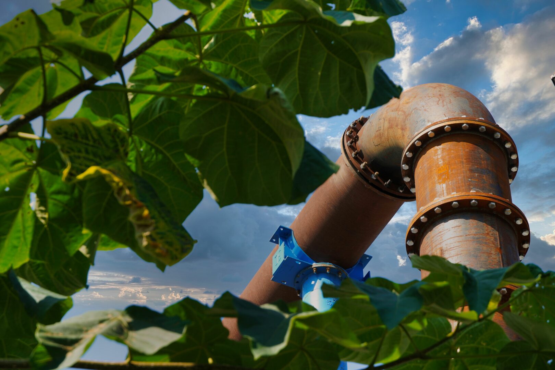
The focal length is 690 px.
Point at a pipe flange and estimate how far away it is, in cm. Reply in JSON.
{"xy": [468, 205], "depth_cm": 425.0}
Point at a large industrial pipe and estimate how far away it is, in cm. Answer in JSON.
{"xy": [404, 170], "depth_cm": 514.7}
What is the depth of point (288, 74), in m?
2.602
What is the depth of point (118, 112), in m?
2.617
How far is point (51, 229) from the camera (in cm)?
260.2
